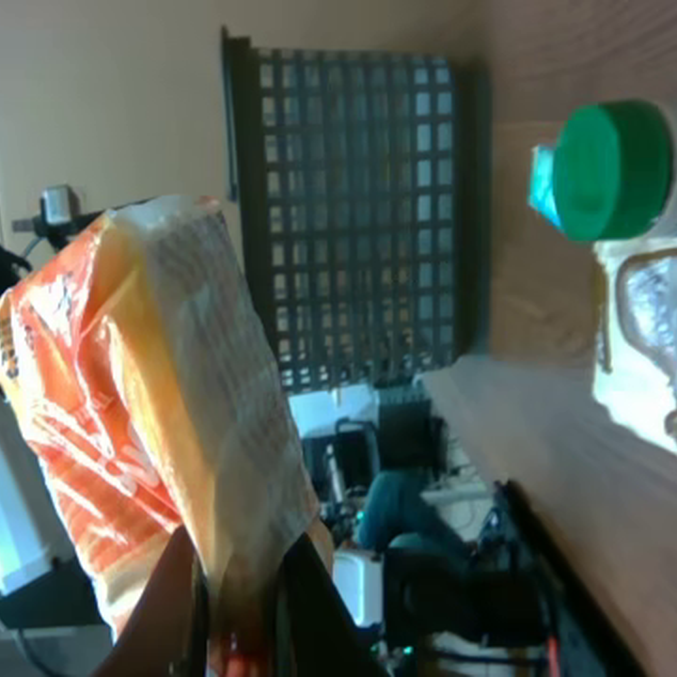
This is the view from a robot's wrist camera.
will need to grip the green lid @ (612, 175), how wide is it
About 6 cm.
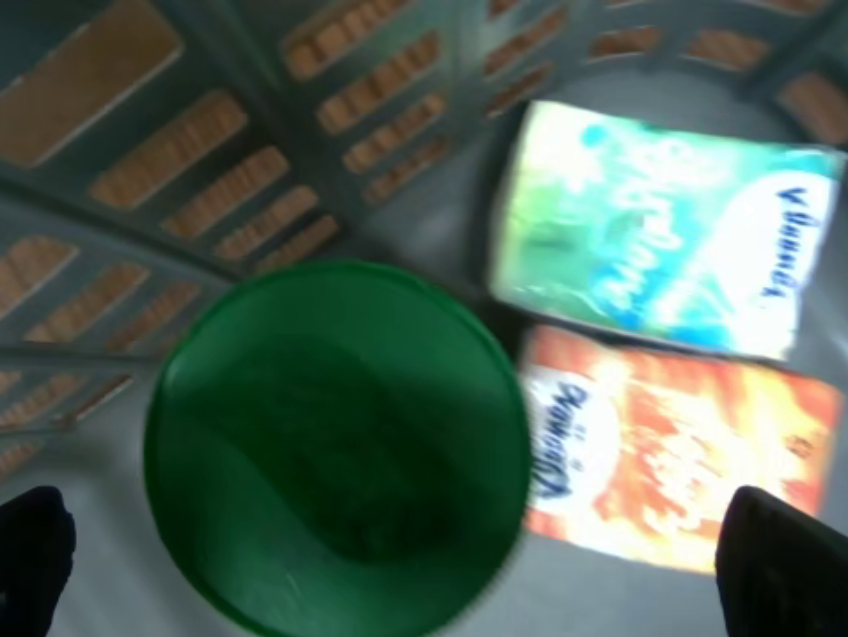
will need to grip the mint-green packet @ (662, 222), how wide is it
About 5 cm.
